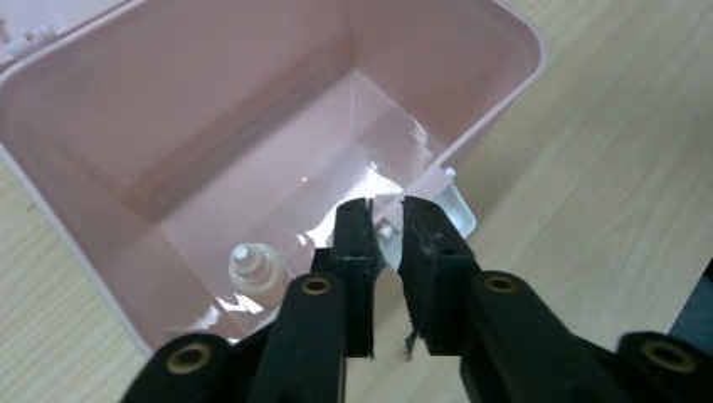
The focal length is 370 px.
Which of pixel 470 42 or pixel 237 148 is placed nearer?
pixel 470 42

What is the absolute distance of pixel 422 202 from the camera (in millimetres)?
101

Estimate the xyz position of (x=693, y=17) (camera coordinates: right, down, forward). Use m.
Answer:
(0.327, -0.179, 0.353)

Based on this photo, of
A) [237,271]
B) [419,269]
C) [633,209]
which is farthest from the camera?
[633,209]

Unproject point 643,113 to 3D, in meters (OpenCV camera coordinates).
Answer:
(0.249, -0.077, 0.315)

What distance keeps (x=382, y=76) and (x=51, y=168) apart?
0.23m

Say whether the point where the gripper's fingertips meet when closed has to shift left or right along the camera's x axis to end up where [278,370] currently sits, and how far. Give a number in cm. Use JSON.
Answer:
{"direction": "left", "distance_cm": 2.0}

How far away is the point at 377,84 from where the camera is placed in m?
0.31

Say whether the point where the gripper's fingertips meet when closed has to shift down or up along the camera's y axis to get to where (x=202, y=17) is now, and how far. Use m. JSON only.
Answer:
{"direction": "up", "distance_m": 0.110}

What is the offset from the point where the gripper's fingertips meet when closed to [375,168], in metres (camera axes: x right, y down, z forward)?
(0.006, -0.034, 0.174)

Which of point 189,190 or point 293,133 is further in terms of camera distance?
point 293,133

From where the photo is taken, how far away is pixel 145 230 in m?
0.24

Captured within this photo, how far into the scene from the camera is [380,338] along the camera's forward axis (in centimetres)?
24.4

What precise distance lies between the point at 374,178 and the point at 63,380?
0.798 ft

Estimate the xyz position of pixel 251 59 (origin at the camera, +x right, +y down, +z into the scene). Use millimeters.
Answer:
(-72, -98, 248)

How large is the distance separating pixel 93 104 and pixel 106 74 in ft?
0.06

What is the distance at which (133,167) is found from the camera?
23.9cm

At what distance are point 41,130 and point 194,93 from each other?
0.09 metres

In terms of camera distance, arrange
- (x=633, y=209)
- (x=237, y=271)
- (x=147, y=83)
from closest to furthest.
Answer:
(x=237, y=271) < (x=147, y=83) < (x=633, y=209)

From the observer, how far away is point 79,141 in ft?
0.64

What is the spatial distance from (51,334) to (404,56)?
0.30m

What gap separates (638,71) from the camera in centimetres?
32.9

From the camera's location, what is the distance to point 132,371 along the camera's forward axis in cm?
23.1

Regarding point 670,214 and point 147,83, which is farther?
point 670,214

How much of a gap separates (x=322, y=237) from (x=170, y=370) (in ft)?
0.70

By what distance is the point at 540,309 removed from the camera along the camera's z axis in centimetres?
6.1

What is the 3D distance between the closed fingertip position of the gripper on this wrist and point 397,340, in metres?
0.16
